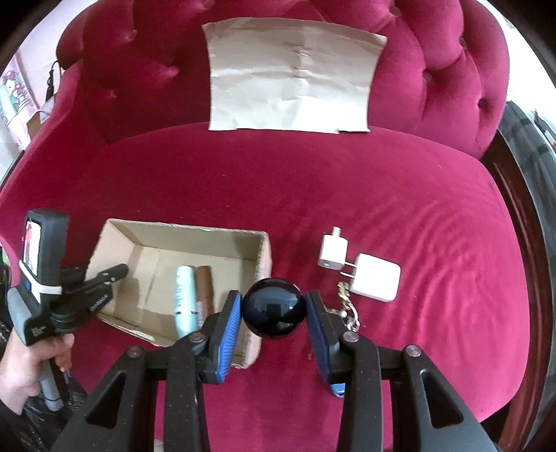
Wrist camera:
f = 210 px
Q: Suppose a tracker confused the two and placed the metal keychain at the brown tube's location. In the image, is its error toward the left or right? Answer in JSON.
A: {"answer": "left"}
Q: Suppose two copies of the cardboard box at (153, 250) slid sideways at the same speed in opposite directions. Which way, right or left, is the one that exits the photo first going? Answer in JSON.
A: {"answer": "left"}
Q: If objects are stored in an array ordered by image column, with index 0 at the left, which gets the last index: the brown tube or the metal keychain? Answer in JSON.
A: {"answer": "the metal keychain"}
